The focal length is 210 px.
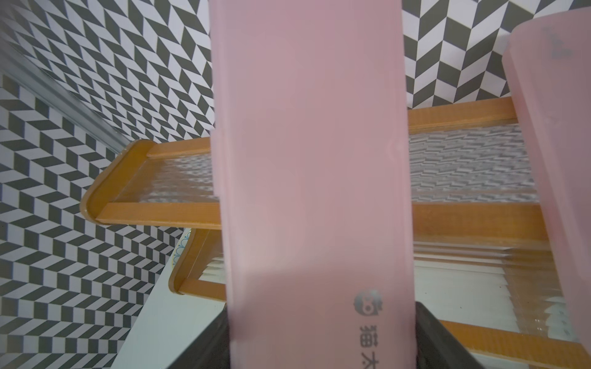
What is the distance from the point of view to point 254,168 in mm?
72

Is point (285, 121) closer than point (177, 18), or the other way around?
point (285, 121)

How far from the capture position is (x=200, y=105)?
1.169 feet

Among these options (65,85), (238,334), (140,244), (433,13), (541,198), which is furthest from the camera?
(140,244)

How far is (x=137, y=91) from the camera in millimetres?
368

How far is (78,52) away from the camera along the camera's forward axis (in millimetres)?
332

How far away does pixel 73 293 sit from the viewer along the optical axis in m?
0.446

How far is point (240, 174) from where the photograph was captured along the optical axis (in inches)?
2.83

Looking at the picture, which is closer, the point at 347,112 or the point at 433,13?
the point at 347,112

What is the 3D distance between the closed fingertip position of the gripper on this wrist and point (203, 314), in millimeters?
442

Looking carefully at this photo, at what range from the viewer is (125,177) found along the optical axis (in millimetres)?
246

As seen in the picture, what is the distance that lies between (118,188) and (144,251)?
1.430 ft

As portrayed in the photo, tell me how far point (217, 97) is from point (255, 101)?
0.046 ft

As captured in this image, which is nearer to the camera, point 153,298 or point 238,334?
point 238,334

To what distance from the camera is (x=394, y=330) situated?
7.0 cm

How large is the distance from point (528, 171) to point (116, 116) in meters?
0.630

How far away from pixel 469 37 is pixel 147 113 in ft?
1.683

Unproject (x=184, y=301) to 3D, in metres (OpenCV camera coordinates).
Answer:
(-0.265, 0.233, 0.461)

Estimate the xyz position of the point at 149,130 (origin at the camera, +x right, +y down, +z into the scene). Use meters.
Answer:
(-0.333, -0.119, 0.446)

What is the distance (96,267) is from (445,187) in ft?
2.273

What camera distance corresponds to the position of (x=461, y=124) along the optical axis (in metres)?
0.145

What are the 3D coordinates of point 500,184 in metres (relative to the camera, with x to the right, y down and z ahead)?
(0.115, -0.003, 0.120)

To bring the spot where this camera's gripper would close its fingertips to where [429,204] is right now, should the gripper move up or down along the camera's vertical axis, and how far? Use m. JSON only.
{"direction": "up", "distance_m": 0.043}

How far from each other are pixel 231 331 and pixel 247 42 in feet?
0.311

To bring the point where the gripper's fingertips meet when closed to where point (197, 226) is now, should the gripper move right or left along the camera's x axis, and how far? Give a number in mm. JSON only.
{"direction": "left", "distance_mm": 89}

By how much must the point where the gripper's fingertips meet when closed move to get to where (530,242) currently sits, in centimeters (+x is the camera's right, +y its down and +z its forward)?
(10.5, -2.7, 0.5)

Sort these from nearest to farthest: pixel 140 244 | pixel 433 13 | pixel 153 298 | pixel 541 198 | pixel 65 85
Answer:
1. pixel 541 198
2. pixel 433 13
3. pixel 65 85
4. pixel 153 298
5. pixel 140 244
